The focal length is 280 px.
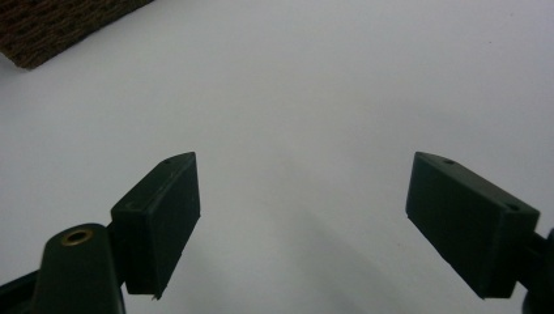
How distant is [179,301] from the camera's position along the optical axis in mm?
164

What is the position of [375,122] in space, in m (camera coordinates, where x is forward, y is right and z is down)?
(0.203, 0.072, -0.025)

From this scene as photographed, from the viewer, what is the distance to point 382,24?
0.252 m

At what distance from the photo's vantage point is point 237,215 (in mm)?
186

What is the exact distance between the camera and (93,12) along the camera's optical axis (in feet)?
1.015

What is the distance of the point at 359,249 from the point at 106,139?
216 millimetres

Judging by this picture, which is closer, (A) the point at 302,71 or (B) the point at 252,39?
(A) the point at 302,71

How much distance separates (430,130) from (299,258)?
12.3cm

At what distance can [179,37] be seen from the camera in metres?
0.293

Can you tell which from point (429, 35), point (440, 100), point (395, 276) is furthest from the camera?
point (429, 35)

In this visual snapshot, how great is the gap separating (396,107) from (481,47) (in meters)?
0.090

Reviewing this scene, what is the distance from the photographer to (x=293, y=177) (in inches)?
7.59

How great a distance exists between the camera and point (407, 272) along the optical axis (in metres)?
0.153

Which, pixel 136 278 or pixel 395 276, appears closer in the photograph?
pixel 136 278

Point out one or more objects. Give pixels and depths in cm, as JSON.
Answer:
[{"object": "plain white tabletop", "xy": [314, 98], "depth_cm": 22.3}]

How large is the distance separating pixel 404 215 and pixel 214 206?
12.0cm

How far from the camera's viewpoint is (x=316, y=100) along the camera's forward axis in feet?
0.728

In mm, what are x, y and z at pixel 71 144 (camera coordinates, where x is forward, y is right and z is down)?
(241, -176, -11)
